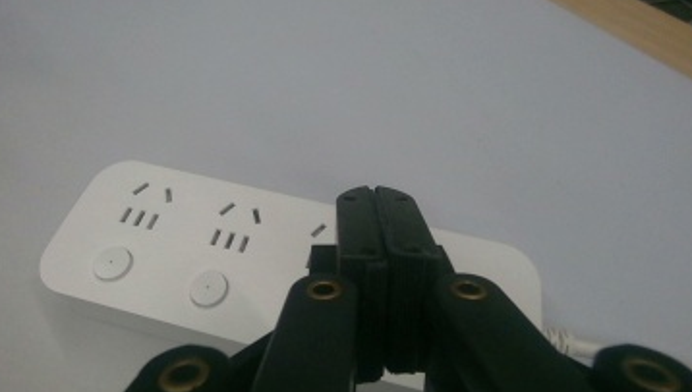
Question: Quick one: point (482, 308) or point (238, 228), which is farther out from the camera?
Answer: Point (238, 228)

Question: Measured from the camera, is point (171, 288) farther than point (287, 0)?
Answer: No

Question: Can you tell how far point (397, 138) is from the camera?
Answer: ~25.3cm

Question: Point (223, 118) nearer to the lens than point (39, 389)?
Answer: No

